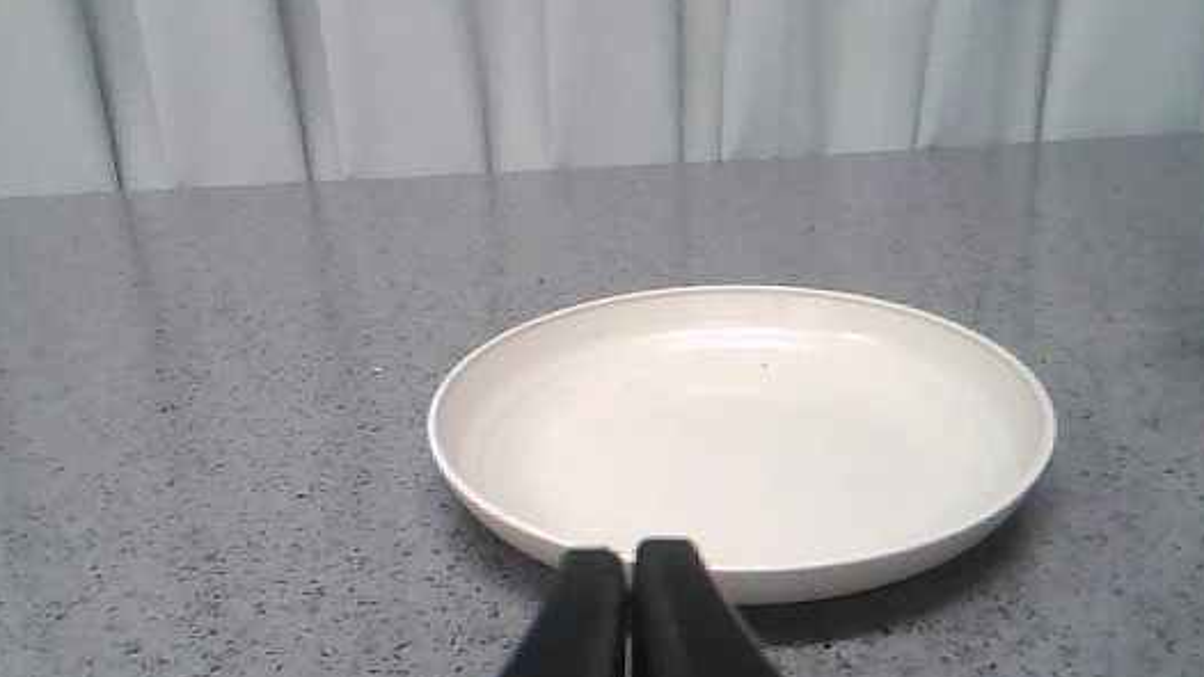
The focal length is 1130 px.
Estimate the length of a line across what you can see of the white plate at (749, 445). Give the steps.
Real size: about 18.5 cm
Opposite edges: (429, 445), (1054, 445)
Size in the image = 1054 - 429 = 625 px
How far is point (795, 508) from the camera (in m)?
0.347
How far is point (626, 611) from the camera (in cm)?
10.1
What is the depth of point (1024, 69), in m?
0.764
